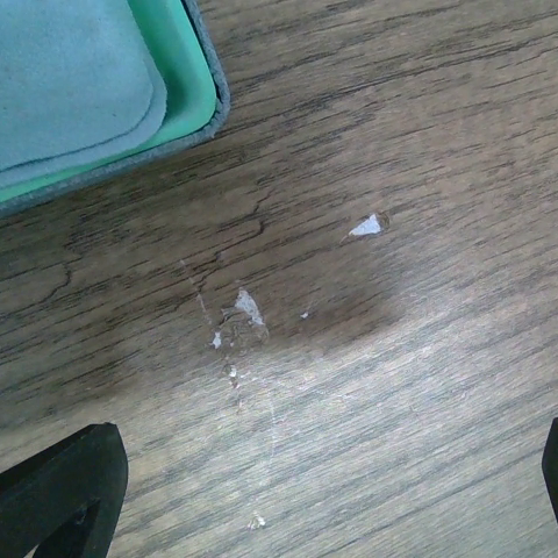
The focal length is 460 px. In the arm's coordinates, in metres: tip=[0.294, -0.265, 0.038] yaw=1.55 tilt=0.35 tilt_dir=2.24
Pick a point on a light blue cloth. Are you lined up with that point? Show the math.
Light blue cloth: at (61, 87)
Where the gripper would land: (304, 388)
Error right in the picture ~ -0.049 m
Error up in the picture ~ 0.073 m
Picture right, in the arm's axes = (cos(yaw), sin(yaw)) = (cos(1.55), sin(1.55)) = (0.021, 1.000)
Picture up, in the arm's axes = (-sin(yaw), cos(yaw)) = (-1.000, 0.021)
Move = error right * picture right + error up * picture up = -0.049 * (0.021, 1.000) + 0.073 * (-1.000, 0.021) = (-0.074, -0.047) m
Goal = tip + move = (0.294, -0.265) + (-0.074, -0.047) = (0.220, -0.312) m
Distance to move = sqrt((-0.074)**2 + (-0.047)**2) = 0.088 m
Lined up (within 0.02 m)? 0.088 >= 0.02, so no
